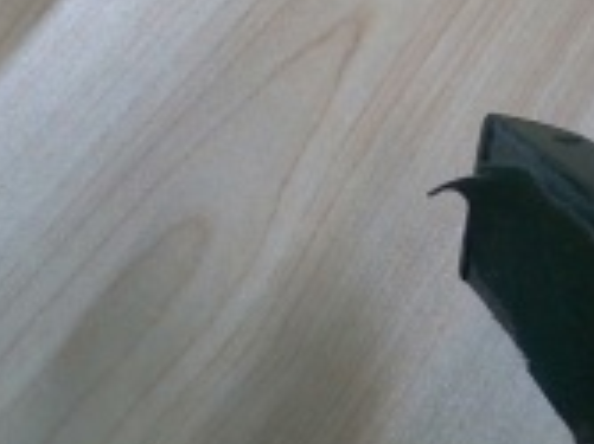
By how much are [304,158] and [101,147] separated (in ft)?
0.12

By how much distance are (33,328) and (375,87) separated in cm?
7.2

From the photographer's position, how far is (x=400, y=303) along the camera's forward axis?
129 millimetres

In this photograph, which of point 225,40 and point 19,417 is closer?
point 19,417

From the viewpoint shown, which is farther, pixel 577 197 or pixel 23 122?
pixel 23 122

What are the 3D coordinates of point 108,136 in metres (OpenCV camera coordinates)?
(-0.033, -0.015, 0.131)

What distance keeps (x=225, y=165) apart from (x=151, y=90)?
0.02 m

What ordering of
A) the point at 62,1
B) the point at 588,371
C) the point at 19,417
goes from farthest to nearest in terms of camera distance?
the point at 62,1 > the point at 19,417 > the point at 588,371

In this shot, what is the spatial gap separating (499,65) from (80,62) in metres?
0.07

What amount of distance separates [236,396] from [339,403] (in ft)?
0.05

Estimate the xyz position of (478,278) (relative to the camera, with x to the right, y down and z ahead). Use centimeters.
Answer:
(2.5, 0.8, 11.6)

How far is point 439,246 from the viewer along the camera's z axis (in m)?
0.13

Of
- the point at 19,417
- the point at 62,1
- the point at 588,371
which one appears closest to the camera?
the point at 588,371

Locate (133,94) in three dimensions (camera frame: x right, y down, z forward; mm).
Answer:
(-29, -23, 134)

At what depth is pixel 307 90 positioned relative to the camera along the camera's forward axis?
0.14 meters

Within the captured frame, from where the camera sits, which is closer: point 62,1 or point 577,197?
point 577,197

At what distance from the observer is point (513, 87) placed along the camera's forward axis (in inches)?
5.65

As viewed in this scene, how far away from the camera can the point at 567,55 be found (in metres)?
0.15

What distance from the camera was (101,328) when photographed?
121 mm

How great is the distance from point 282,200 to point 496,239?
1.60 inches

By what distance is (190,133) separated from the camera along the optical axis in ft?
0.44

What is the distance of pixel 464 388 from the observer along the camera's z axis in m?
0.13

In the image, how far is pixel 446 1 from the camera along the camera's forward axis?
14.7 centimetres
